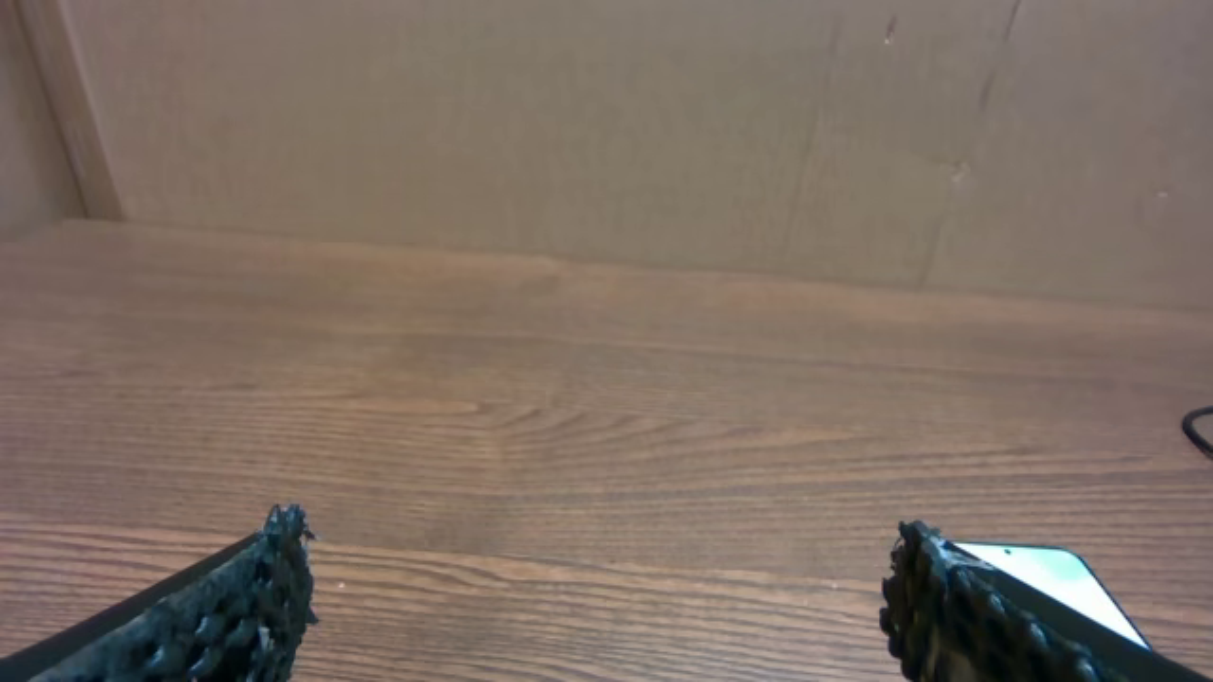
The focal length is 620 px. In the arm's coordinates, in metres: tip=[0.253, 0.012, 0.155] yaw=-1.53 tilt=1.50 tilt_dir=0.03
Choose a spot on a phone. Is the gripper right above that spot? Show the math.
Phone: pixel (1047, 567)
Spot straight below the gripper: below the picture
Offset right in the picture ≈ 0.235 m
Offset up in the picture ≈ 0.143 m
Picture right, in the arm's axes = (cos(yaw), sin(yaw)) = (cos(-1.53), sin(-1.53)) = (0.041, -0.999)
Picture up, in the arm's axes = (-sin(yaw), cos(yaw)) = (0.999, 0.041)
Move = offset right × picture right + offset up × picture up = 0.235 × (0.041, -0.999) + 0.143 × (0.999, 0.041) = (0.152, -0.229) m
Goal = tip + move = (0.253, 0.012) + (0.152, -0.229) = (0.405, -0.217) m
Length of the move = √(0.152² + (-0.229)²) = 0.275 m
Lined up (within 0.02 m)? 0.275 ≥ 0.02, so no
